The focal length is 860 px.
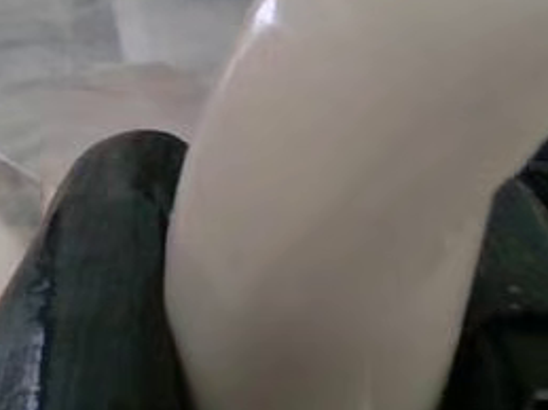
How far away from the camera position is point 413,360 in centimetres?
6.8

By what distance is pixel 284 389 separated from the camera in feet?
0.213

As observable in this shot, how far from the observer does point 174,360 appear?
0.066 meters

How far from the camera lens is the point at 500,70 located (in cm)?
8.4

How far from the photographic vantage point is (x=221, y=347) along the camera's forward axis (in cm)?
6.5

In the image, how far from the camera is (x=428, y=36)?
8.3 cm

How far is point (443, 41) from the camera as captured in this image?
8.3 cm

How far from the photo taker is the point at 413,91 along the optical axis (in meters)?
0.086
